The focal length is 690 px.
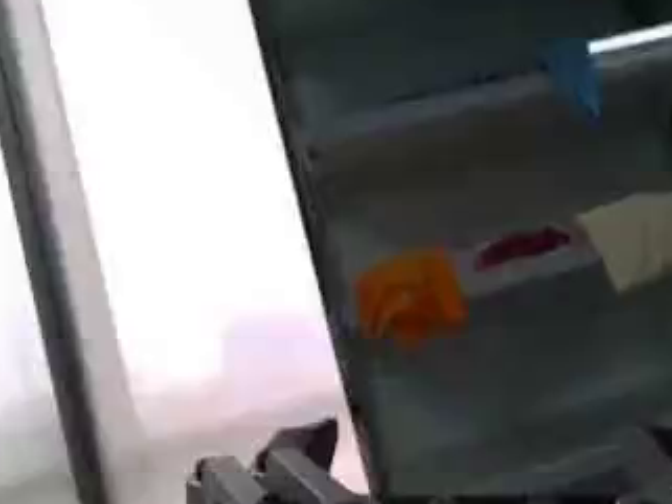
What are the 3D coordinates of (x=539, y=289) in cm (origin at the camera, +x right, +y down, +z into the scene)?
(46.9, 8.7, 154.7)

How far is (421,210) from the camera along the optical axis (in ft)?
5.284

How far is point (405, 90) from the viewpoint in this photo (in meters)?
1.664

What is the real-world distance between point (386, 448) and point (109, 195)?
95.8 cm

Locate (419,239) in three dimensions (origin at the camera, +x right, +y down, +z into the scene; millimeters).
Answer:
(199, -29, 1603)

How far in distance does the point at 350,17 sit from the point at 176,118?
1.779 ft

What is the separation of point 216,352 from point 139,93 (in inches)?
27.79

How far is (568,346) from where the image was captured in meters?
1.530

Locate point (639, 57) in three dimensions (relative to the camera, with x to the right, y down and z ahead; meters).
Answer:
(0.591, -0.381, 1.281)

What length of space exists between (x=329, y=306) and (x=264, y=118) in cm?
88.8

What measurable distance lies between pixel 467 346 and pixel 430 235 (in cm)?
27.2

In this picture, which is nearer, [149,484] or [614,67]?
[614,67]

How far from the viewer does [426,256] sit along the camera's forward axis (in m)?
1.211

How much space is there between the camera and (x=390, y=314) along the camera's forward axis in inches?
46.41

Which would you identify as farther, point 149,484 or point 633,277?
point 149,484

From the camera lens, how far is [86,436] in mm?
1780

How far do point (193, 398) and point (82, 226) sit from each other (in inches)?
20.47

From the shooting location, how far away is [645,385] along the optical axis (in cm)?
151.2

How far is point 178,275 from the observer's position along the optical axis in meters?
1.821

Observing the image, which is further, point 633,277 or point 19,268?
point 19,268

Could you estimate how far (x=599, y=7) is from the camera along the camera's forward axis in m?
1.676
